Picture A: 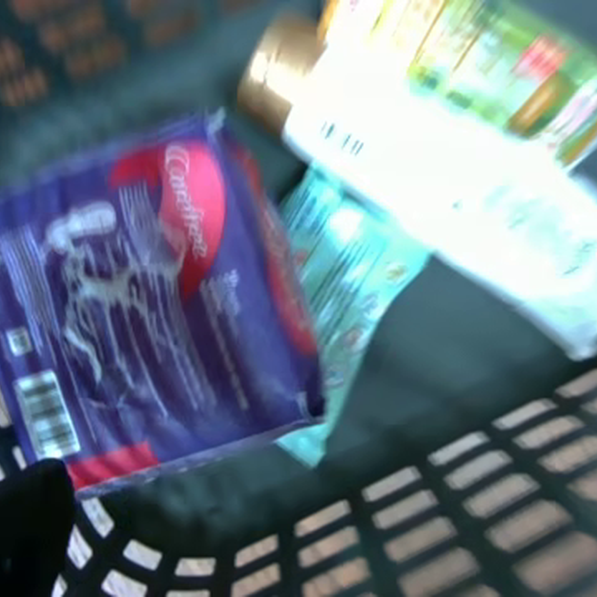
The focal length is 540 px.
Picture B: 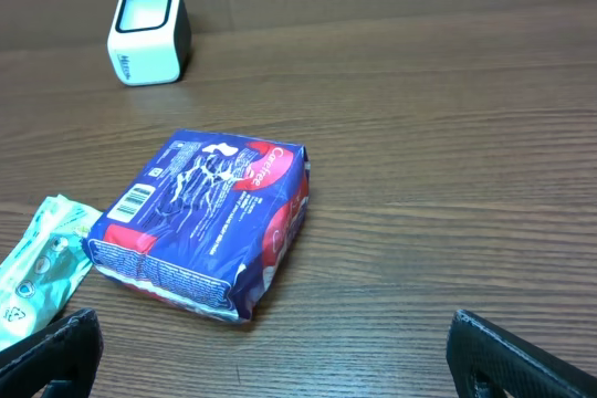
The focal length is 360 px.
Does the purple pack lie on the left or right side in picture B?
left
